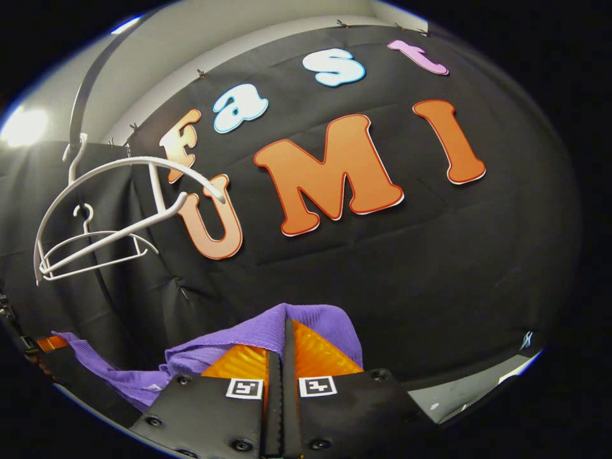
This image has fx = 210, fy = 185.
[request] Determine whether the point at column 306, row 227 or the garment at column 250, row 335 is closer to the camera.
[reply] The garment at column 250, row 335
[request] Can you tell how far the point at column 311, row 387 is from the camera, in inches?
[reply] 2.3 in
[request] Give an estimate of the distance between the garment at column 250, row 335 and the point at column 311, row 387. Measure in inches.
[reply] 2.4 in
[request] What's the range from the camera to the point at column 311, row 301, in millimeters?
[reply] 678 mm
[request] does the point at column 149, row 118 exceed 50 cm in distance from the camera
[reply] Yes
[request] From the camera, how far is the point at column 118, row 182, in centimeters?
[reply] 71.0 cm
